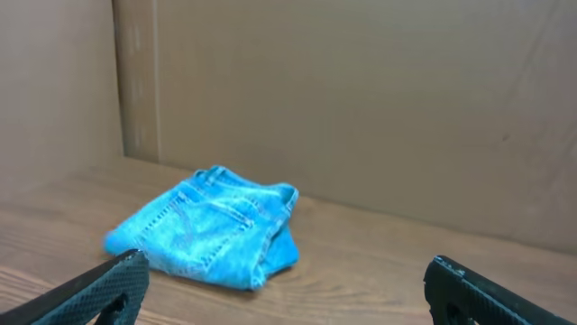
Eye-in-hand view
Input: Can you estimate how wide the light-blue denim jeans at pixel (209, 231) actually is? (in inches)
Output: Measured across, the light-blue denim jeans at pixel (209, 231) comes to 9.3 inches.
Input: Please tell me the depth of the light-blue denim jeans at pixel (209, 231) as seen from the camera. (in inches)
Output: From the look of it, the light-blue denim jeans at pixel (209, 231) are 16.9 inches from the camera.
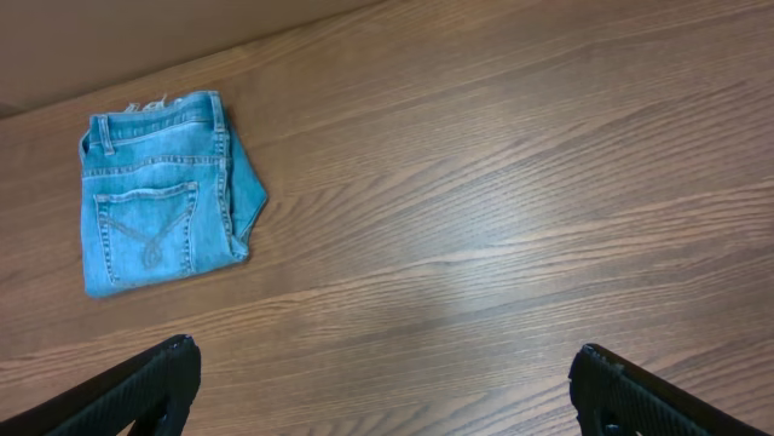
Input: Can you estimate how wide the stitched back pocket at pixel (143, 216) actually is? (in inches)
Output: Measured across, the stitched back pocket at pixel (143, 216) comes to 4.6 inches.
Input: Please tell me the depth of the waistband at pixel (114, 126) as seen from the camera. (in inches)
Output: From the look of it, the waistband at pixel (114, 126) is 20.1 inches from the camera.
